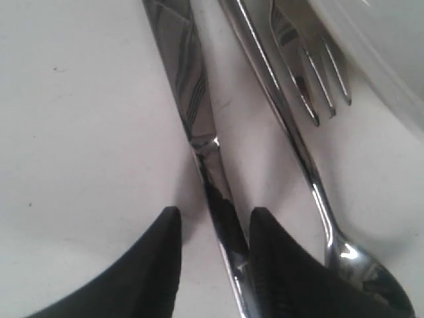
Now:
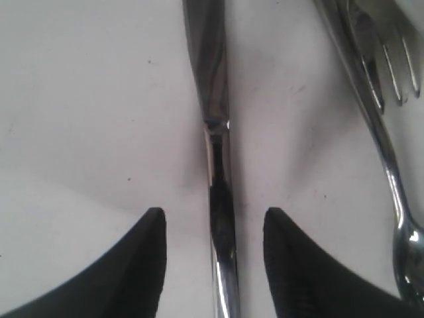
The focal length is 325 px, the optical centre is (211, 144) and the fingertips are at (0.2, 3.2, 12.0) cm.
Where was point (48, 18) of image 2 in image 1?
out of view
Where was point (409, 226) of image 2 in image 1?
[338, 241]
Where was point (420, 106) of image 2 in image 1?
[351, 118]
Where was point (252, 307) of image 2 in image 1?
out of view
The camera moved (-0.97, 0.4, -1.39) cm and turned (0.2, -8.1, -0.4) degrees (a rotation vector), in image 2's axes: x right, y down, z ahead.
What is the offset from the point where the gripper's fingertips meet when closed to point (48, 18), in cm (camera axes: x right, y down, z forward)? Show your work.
Match in image 1: out of view, so can't triangulate
Depth by eye: about 13.8 cm
Right of the camera = (x - centre x) * depth / focal length = (48 - 211) * 13.8 / 325 = -6.9 cm
Down from the camera = (y - centre y) * depth / focal length = (18 - 144) * 13.8 / 325 = -5.4 cm
From the fingertips = (right, down, depth) - fingertips = (-6.9, -5.4, 13.8) - (0.2, 3.2, 12.0) = (-7.1, -8.6, 1.8) cm
Would the fingertips close on that exact spot? no
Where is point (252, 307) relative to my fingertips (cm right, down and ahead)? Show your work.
Match in image 1: out of view, so can't triangulate
Depth by eye: about 13.8 cm
Right of the camera = (x - centre x) * depth / focal length = (252 - 211) * 13.8 / 325 = 1.7 cm
Down from the camera = (y - centre y) * depth / focal length = (307 - 144) * 13.8 / 325 = 6.9 cm
From the fingertips = (right, down, depth) - fingertips = (1.7, 6.9, 13.8) - (0.2, 3.2, 12.0) = (1.5, 3.7, 1.8) cm
Would the fingertips close on that exact spot? no
